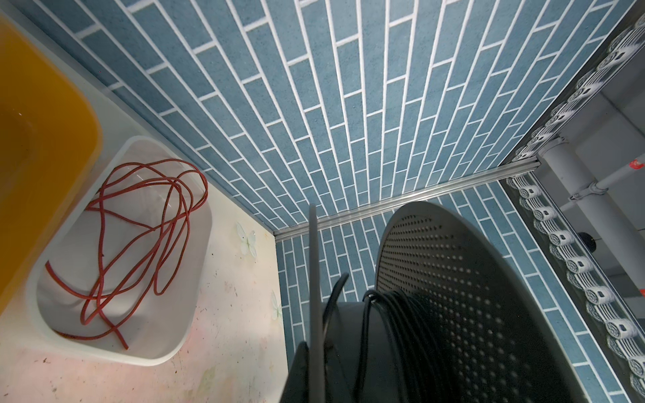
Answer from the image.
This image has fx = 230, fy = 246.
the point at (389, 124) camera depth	52 centimeters
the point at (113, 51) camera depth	32 centimeters
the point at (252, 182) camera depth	62 centimeters
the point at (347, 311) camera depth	13 centimeters
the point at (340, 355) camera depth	11 centimeters
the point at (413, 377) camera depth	10 centimeters
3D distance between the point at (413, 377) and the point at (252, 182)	58 centimeters
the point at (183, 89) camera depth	38 centimeters
